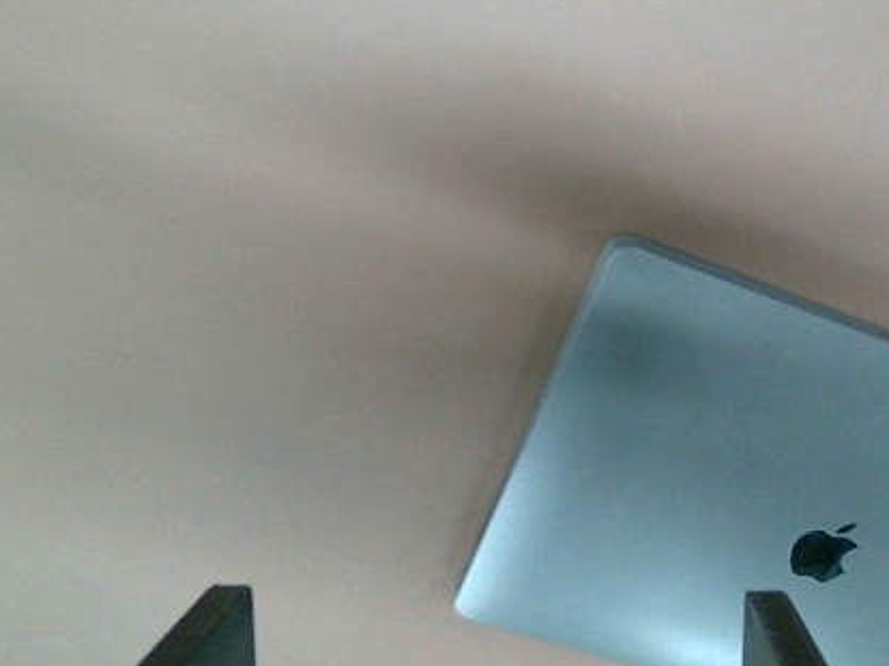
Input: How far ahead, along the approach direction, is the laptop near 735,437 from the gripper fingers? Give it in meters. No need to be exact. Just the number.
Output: 0.22
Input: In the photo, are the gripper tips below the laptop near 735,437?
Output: yes
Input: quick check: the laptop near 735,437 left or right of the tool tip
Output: right
